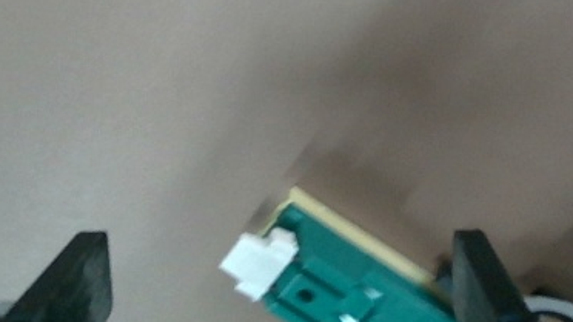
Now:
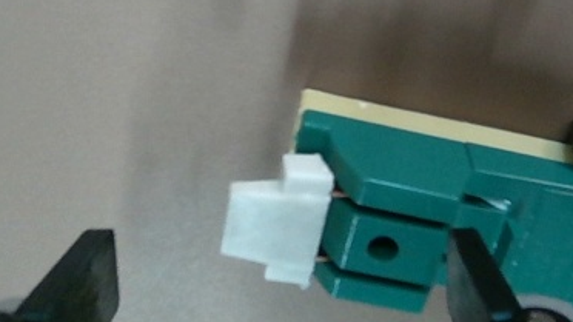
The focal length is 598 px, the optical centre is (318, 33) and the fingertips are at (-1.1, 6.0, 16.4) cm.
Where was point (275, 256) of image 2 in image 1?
[248, 279]
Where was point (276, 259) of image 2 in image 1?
[247, 280]
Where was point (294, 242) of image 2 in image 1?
[261, 276]
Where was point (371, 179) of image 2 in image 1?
[315, 256]
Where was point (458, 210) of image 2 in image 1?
[352, 289]
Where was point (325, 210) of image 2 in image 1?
[285, 265]
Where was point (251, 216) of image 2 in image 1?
[245, 254]
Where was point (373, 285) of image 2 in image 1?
[291, 313]
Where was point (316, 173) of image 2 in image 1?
[289, 244]
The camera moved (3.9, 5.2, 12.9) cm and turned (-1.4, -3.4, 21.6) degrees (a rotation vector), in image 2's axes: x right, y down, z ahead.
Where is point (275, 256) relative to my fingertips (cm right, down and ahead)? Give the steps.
Match in image 1: (248, 279)
Lens distortion: small
With the camera's turn undone = (248, 279) rotated by (1.4, 3.4, -21.6) degrees = (375, 264)
Disparity in x = 375 - 275 = 100 px
Pixels from centre = 375 - 318 = 57 px
Depth = (focal length * move right - pixels from centre * move ahead) / disparity = (598 * 3.9 - 57 * 12.9) / 100 = (2332.2 - 735.3) / 100 = 1596.9 / 100 = 16.0 cm
Right of the camera = (x - centre x) * depth / focal length = (275 - 318) * 16.0 / 598 = -1.2 cm
Down from the camera = (y - centre y) * depth / focal length = (256 - 33) * 16.0 / 598 = 6.0 cm
From the fingertips = (right, down, depth) - fingertips = (-1.2, 6.0, 16.0) - (-1.1, 6.0, 16.4) = (-0.1, 0.0, -0.4) cm
Between the fingers? yes
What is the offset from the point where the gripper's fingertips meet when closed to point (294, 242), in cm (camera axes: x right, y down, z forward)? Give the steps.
Match in image 1: (261, 276)
Lens distortion: small
With the camera's turn undone = (261, 276) rotated by (1.4, 3.4, -21.6) degrees = (386, 257)
Disparity in x = 386 - 294 = 92 px
Pixels from centre = 386 - 318 = 68 px
Depth = (focal length * move right - pixels from centre * move ahead) / disparity = (598 * 3.9 - 68 * 12.9) / 92 = (2332.2 - 877.2) / 92 = 1455 / 92 = 15.8 cm
Right of the camera = (x - centre x) * depth / focal length = (294 - 318) * 15.8 / 598 = -0.6 cm
Down from the camera = (y - centre y) * depth / focal length = (242 - 33) * 15.8 / 598 = 5.5 cm
From the fingertips = (right, down, depth) - fingertips = (-0.6, 5.5, 15.8) - (-1.1, 6.0, 16.4) = (0.5, -0.5, -0.6) cm
Between the fingers? yes
